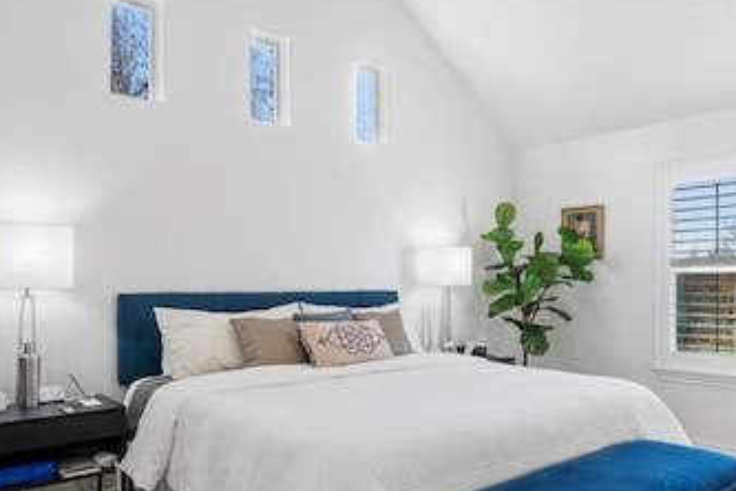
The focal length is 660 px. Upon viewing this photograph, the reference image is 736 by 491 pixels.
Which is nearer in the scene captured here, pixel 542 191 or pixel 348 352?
pixel 348 352

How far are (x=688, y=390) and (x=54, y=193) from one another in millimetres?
4113

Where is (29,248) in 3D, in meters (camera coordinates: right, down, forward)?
(-1.49, 0.03, 2.98)

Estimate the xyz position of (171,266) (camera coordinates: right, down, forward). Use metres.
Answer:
(-1.11, 0.13, 3.78)

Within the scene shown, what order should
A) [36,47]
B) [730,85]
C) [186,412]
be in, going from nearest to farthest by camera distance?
[186,412]
[36,47]
[730,85]

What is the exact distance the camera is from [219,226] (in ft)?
13.1

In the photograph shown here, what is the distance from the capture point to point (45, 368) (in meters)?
3.33

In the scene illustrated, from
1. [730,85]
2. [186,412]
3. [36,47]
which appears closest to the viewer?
[186,412]

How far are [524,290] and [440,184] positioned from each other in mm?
1068

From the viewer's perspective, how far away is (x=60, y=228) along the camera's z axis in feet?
10.0

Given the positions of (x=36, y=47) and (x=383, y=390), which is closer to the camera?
(x=383, y=390)

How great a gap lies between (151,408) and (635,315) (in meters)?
3.43

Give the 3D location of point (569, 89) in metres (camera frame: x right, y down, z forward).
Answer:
(1.50, -1.14, 4.88)

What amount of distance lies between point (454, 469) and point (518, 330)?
11.7ft

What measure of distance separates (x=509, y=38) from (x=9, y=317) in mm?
3645

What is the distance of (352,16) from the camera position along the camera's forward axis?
4.77 metres

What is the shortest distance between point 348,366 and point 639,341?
8.01 feet

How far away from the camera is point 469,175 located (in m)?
5.40

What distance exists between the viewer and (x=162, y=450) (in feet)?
9.13

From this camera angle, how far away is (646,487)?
1970mm

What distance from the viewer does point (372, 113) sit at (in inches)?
194

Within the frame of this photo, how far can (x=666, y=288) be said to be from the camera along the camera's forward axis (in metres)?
4.54

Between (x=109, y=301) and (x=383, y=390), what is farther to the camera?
(x=109, y=301)
